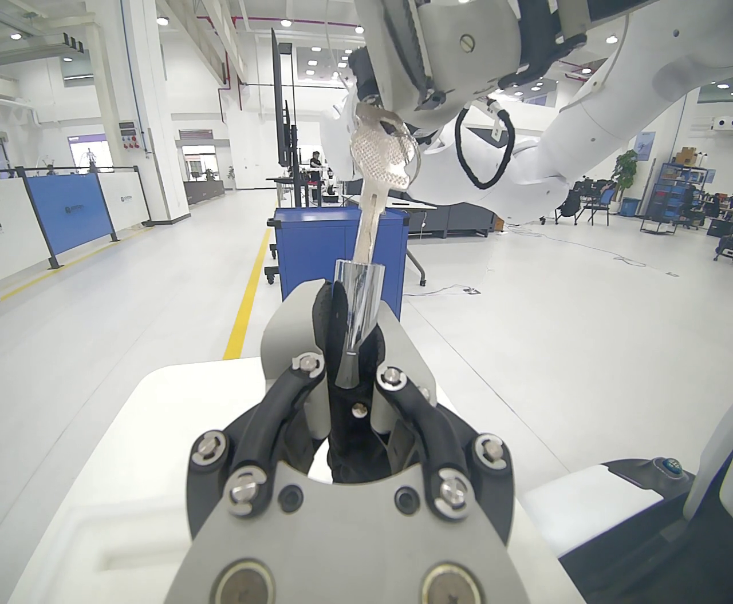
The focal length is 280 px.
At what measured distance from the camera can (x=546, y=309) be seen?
217.7 centimetres

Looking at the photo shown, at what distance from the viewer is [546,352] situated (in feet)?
5.51

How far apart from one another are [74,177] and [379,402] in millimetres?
5338

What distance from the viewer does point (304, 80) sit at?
618.4 cm

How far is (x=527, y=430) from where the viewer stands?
3.848 feet

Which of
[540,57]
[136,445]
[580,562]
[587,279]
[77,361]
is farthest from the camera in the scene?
[587,279]

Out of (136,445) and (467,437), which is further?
(136,445)

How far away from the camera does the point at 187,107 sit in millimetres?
6200

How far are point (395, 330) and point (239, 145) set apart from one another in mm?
8294

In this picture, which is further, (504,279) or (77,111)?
(77,111)

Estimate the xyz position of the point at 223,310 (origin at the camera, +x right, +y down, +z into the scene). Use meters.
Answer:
(-0.991, 0.023, 2.125)

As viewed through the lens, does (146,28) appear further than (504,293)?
Yes

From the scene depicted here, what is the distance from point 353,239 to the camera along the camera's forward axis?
4.169ft

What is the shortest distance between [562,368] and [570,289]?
1398 mm

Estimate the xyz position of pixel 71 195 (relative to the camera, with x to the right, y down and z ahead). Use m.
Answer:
(-3.691, -1.474, 3.348)

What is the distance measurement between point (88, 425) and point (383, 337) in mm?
1604

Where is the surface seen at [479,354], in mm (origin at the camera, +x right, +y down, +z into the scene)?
(781, 289, 1649)

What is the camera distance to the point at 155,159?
186.31 inches

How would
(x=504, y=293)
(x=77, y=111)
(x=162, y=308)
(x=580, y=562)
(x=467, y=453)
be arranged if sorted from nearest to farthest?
(x=467, y=453) < (x=580, y=562) < (x=162, y=308) < (x=504, y=293) < (x=77, y=111)

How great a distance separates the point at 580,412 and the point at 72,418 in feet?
7.72

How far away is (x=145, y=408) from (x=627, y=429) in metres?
1.82

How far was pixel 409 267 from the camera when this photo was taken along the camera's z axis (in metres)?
3.05

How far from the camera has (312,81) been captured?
6.21 m
